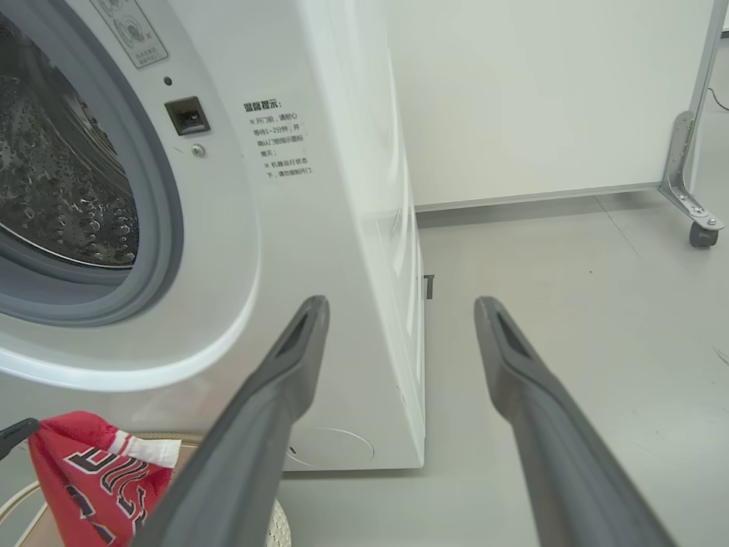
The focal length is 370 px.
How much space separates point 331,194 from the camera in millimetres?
239

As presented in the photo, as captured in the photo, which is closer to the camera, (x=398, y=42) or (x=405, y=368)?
(x=405, y=368)

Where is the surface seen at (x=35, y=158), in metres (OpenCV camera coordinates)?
(-0.469, -0.164, 0.551)

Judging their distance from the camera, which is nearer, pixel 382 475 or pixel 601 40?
pixel 382 475

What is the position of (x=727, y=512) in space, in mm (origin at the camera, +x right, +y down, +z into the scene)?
(398, 261, 346)

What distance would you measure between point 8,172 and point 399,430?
59.0cm

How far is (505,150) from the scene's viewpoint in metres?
0.794

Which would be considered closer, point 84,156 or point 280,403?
point 280,403

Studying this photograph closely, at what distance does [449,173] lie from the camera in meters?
0.847

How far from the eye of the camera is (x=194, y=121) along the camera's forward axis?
9.45 inches

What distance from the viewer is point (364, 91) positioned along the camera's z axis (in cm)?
31.1

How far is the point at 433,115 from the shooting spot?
77.5 centimetres

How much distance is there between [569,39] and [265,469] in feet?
2.731

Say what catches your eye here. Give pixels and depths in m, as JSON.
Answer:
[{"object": "wall panel", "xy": [547, 92], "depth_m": 0.712}]

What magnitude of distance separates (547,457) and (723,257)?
2.938 ft

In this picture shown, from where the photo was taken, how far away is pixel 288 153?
0.745 feet

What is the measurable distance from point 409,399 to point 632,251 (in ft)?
2.099

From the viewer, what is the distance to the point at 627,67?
0.663 metres
